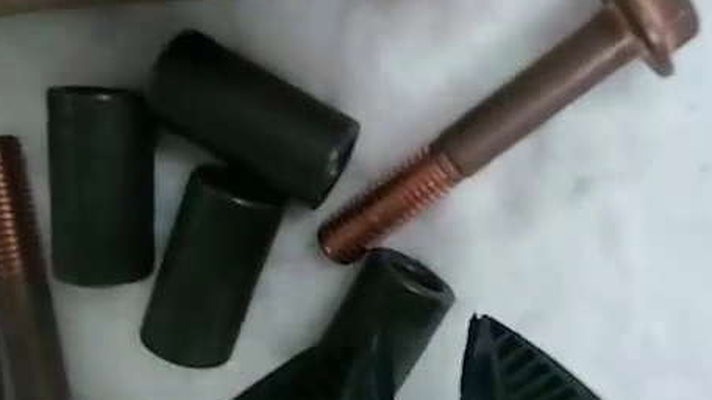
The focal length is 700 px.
With pixel x increasing to the right, is the bolts seen at (542, 105)'s x-coordinate minus the image centre's x positive or negative?

Positive.

Which side of the bolts seen at (542, 105) would you tap to send it toward the middle of the picture, right or left?

Right.

